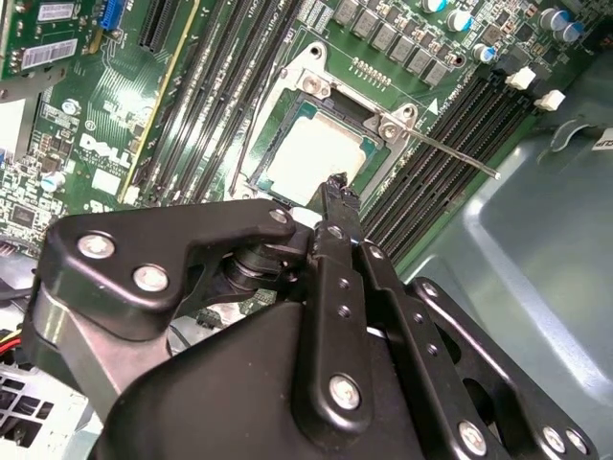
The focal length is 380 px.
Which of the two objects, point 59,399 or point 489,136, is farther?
point 59,399

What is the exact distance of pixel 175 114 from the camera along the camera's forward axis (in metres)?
0.19

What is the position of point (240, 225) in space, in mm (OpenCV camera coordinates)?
(-17, -1, 100)

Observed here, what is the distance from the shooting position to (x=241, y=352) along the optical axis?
6.9 cm

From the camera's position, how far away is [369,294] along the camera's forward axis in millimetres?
109

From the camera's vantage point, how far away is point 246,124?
194 mm

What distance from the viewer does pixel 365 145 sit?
0.646ft

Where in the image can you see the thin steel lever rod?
(465,158)

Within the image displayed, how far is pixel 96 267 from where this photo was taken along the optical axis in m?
0.06

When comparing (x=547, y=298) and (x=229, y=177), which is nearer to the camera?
(x=547, y=298)

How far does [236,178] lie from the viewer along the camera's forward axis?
0.21m

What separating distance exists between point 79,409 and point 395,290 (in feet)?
0.79

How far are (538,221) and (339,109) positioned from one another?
0.11m

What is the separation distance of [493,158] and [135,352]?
8.06 inches

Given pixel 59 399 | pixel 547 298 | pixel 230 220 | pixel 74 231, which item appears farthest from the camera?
pixel 59 399

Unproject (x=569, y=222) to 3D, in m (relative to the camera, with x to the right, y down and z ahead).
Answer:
(0.116, -0.002, 0.165)

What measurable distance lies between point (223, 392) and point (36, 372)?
10.08 inches

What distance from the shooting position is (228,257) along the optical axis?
0.11m
